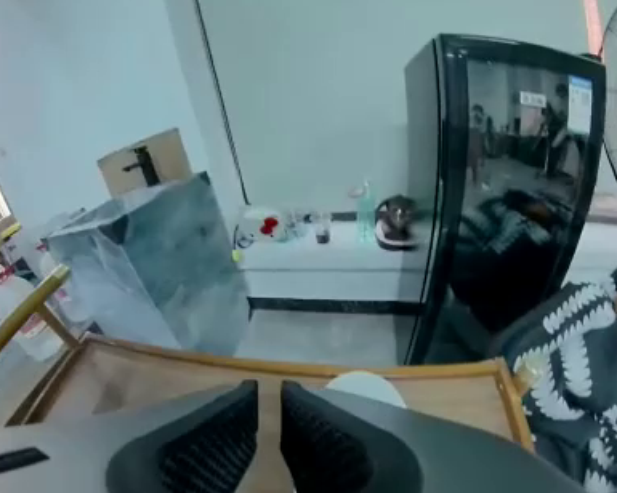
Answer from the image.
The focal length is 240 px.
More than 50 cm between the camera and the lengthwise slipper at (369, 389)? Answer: No
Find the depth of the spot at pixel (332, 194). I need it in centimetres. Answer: ~115.7 cm
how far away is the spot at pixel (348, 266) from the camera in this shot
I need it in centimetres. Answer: ~110.0 cm
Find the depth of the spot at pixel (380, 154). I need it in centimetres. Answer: ~102.9 cm
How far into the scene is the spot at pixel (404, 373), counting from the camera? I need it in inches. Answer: ~9.5 in
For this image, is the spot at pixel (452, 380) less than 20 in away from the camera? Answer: Yes
